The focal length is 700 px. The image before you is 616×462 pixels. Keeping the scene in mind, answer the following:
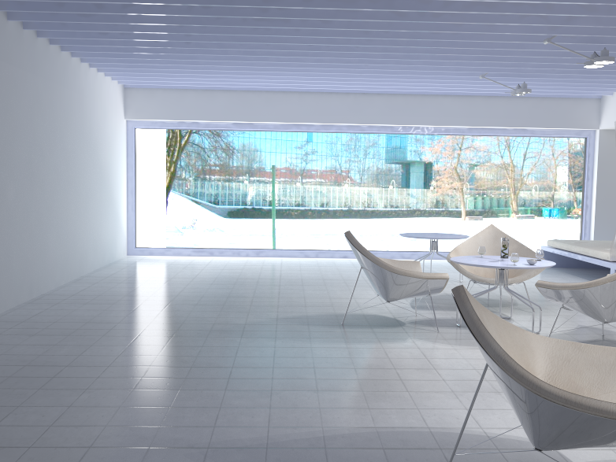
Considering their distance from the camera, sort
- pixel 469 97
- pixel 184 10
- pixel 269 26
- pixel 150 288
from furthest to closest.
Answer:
1. pixel 469 97
2. pixel 150 288
3. pixel 269 26
4. pixel 184 10

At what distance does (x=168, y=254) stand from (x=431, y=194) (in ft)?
15.3

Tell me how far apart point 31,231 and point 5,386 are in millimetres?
3010

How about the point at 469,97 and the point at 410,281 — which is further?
the point at 469,97

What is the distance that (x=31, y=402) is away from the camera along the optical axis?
11.6 ft

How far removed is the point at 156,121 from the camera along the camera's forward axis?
10.3m

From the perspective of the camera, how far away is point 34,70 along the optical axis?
657cm

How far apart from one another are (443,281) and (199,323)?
1937 mm

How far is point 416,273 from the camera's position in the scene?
5.22 metres

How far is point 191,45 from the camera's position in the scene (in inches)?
276

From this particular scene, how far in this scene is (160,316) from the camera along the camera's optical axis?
581cm

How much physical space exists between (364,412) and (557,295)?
2067mm

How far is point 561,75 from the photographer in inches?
336

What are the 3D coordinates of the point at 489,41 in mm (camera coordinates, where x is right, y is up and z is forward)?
(1662, 1737, 6412)

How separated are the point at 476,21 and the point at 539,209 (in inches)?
284

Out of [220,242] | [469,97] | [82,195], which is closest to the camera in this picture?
[82,195]

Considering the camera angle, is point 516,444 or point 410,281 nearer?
point 516,444

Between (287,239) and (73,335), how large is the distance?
725cm

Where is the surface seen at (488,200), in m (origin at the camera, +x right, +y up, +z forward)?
(3.16, 0.54, 12.20)

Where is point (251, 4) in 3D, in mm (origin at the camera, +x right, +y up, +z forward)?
(-424, 1709, 5297)

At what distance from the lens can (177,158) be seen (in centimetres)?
1200

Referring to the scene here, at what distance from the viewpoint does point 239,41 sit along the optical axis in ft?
21.9

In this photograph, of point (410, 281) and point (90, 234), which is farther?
point (90, 234)
